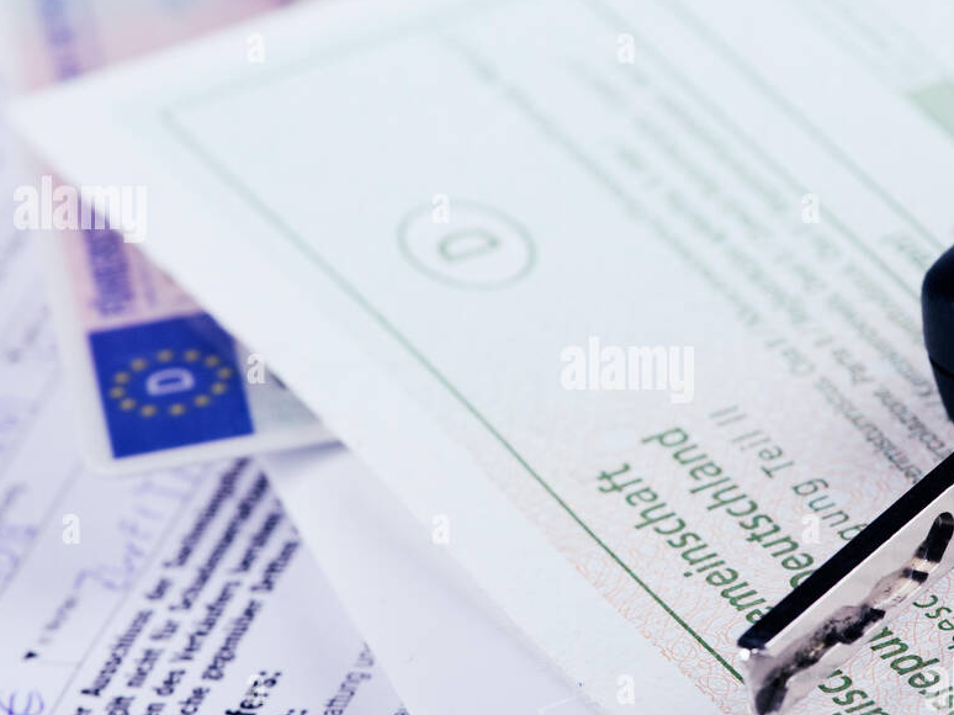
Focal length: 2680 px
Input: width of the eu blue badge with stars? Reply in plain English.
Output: Side to side, the width of the eu blue badge with stars is about 1.4 cm.
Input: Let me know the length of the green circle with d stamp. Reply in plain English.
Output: A ruler laid along the green circle with d stamp would read about 1.5 cm.
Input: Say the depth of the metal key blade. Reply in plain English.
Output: From where the picture was taken, the metal key blade is about 23.2 cm away.
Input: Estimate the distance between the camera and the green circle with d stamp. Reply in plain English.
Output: The green circle with d stamp has a depth from the camera of 28.8 cm.
